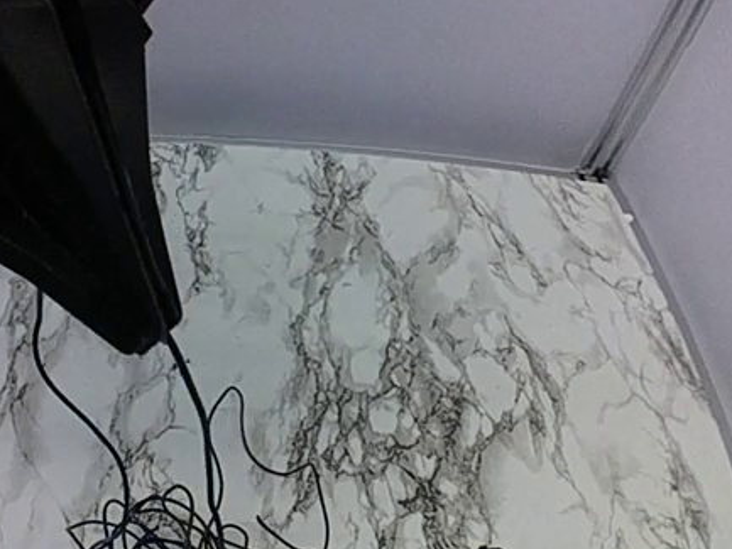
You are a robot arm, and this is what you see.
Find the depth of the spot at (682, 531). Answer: About 0.404 m.
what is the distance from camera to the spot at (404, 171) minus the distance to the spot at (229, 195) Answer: About 0.078 m.
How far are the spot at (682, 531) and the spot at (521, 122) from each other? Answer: About 0.481 m.
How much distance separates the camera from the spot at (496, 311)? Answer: About 0.501 m.
